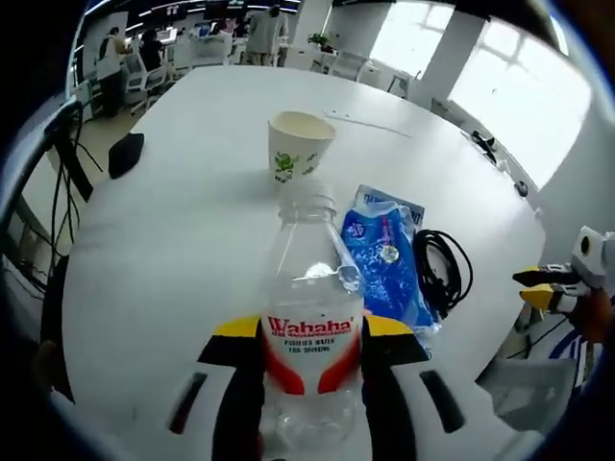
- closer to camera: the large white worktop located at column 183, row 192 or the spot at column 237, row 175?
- The large white worktop located at column 183, row 192
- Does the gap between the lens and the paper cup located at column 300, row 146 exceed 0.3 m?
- No
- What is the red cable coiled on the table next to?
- The coiled cable is black, not red; it's next to a blue packet.
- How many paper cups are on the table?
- There is one paper cup on the table.
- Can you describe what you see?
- Your gripper is around a clear plastic Wahaha water bottle at a white table with a paper cup, a blue packet and a coiled black cable, in an office with people in the background.
